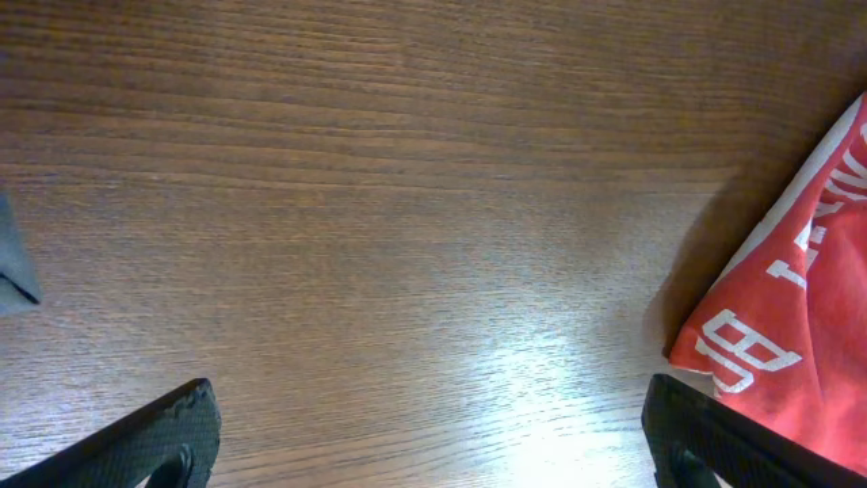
### Say how far the tool tip is from the grey garment at x=16, y=258. (Unit: centimeters) Tell me briefly.
Close to 11.6 centimetres.

